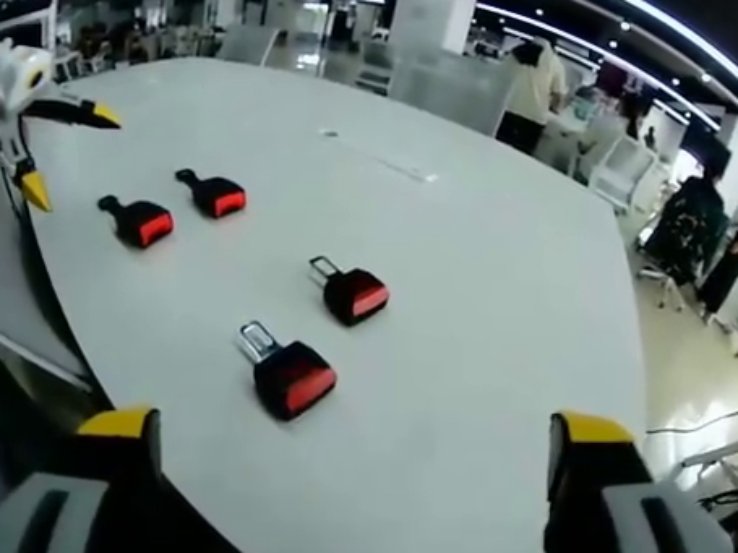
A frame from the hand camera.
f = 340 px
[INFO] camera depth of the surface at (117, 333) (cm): 24
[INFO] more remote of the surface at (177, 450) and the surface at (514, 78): surface at (514, 78)
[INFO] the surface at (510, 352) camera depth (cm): 33
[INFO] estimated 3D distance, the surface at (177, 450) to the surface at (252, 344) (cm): 11
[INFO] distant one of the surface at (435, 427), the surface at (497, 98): surface at (497, 98)
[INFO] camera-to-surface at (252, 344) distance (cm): 27
